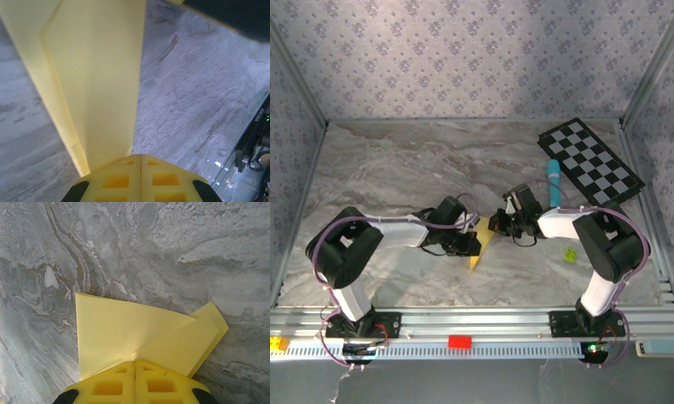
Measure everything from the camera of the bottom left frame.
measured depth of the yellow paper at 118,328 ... 9.9 centimeters
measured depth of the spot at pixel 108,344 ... 10.6 centimeters
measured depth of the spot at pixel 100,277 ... 10.3 centimeters
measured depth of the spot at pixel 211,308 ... 6.6 centimeters
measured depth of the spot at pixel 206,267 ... 6.5 centimeters
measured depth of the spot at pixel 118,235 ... 8.9 centimeters
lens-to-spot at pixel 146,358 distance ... 9.0 centimeters
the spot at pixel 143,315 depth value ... 8.7 centimeters
